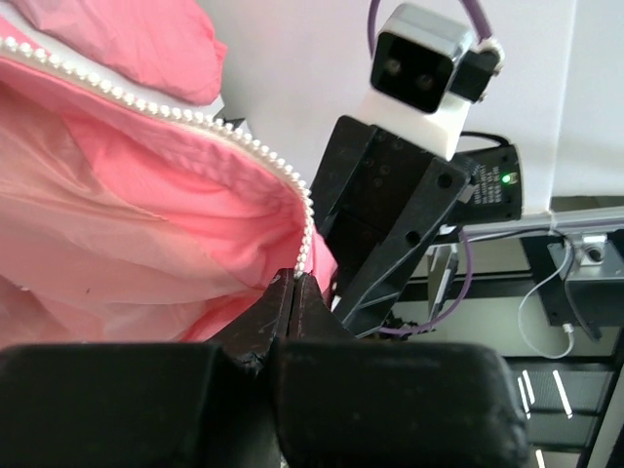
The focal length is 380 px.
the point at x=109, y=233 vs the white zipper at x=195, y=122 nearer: the white zipper at x=195, y=122
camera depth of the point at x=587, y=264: 742 mm
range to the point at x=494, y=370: 32 mm
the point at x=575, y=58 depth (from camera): 569 mm
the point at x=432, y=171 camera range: 197 mm
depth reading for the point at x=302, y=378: 32 mm
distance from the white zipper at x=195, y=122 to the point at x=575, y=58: 655 mm
